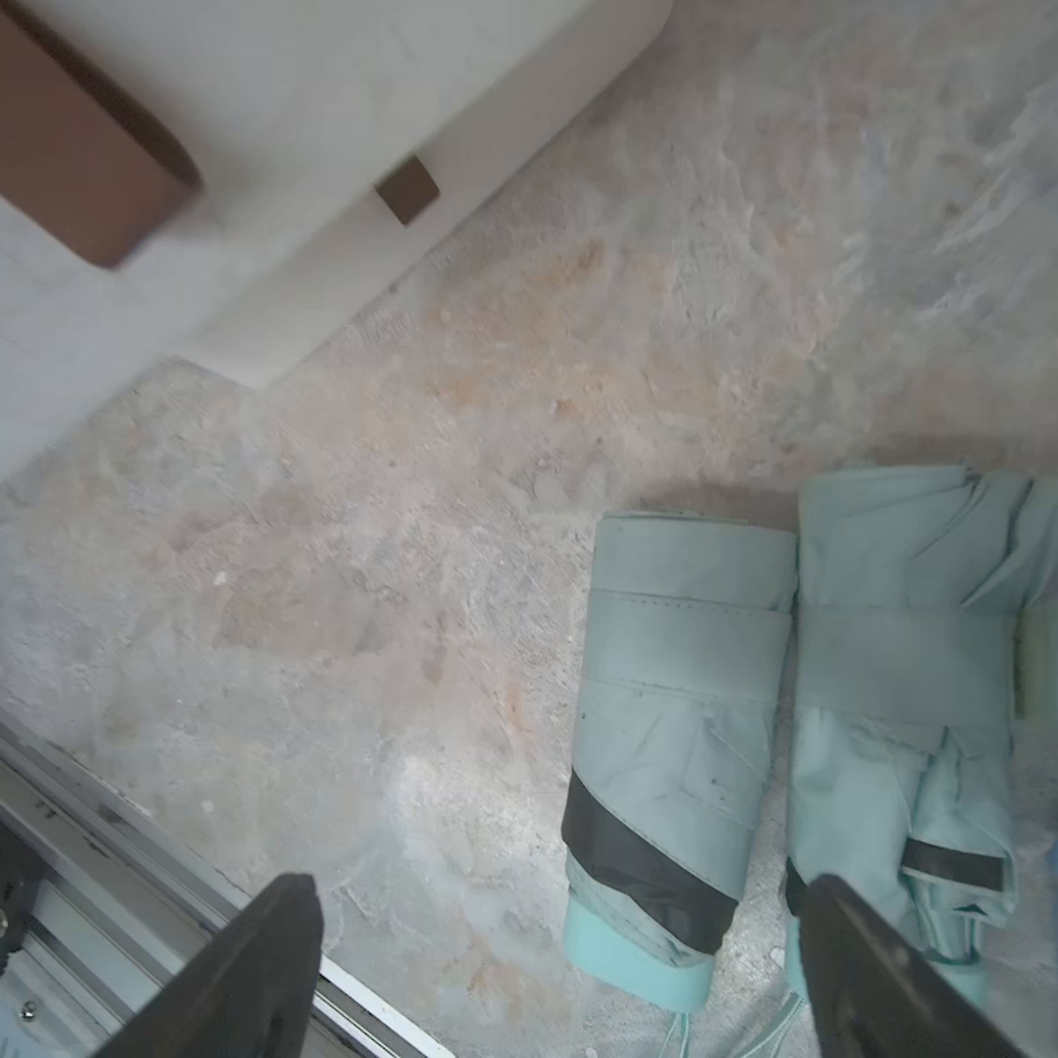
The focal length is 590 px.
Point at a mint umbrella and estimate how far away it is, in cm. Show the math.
Pixel: (681, 696)
Endpoints: (570, 773), (763, 795)
Size in the image = √((763 - 570)² + (795 - 773)²) = 194 px
True size ≈ 6.7 cm
Depth = focal length × true size / size in the image = 590 × 6.7 / 194 = 20.4 cm
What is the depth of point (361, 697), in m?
0.288
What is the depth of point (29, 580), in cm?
38.4
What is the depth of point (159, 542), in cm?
34.6
